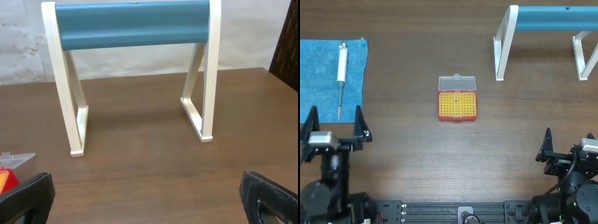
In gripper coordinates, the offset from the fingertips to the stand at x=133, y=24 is 3.0 cm to the left, 4.1 cm up and 30.7 cm forward.
